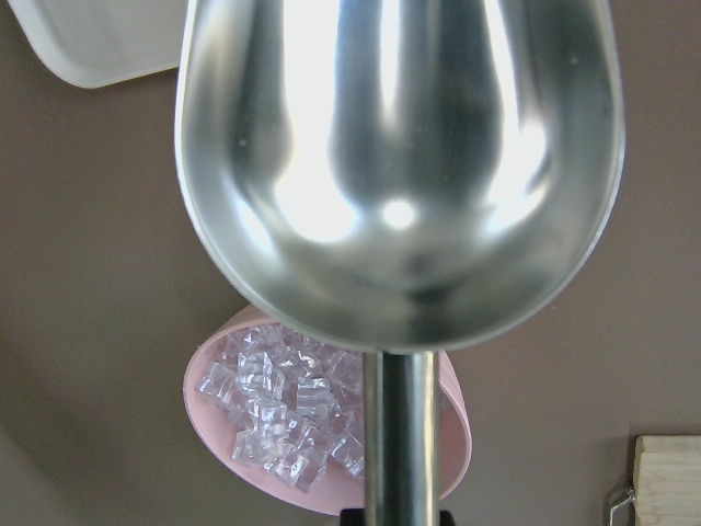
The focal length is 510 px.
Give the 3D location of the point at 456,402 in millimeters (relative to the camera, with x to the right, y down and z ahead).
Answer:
(60, 82, 293)

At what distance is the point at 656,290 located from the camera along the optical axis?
339 millimetres

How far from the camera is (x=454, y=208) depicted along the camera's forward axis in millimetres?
130

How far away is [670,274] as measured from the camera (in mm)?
331

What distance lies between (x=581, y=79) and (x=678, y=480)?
0.414m

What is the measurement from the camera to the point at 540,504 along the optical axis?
0.489 meters

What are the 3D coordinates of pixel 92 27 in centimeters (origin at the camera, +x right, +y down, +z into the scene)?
(-16.3, -14.7, 31.7)

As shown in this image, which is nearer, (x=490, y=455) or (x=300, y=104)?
(x=300, y=104)

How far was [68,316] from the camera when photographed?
0.483 metres

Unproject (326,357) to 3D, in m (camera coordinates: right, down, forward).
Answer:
(-0.018, 0.068, 0.356)

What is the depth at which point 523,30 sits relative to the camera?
0.128 m

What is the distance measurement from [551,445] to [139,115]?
424mm

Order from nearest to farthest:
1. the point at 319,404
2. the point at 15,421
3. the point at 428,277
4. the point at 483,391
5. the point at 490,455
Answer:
the point at 428,277
the point at 319,404
the point at 483,391
the point at 490,455
the point at 15,421

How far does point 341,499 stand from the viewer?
0.393 metres

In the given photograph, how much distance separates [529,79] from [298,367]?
0.276 metres

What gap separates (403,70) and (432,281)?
0.053 m

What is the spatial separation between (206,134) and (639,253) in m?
0.300

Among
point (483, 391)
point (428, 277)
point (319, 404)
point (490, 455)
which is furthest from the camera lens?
point (490, 455)

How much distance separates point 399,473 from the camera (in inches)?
4.15

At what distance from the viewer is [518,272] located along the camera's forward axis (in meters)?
0.128

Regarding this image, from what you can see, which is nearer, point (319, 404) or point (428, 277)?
point (428, 277)

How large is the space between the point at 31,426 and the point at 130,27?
503 mm

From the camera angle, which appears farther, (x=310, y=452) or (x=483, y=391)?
(x=483, y=391)
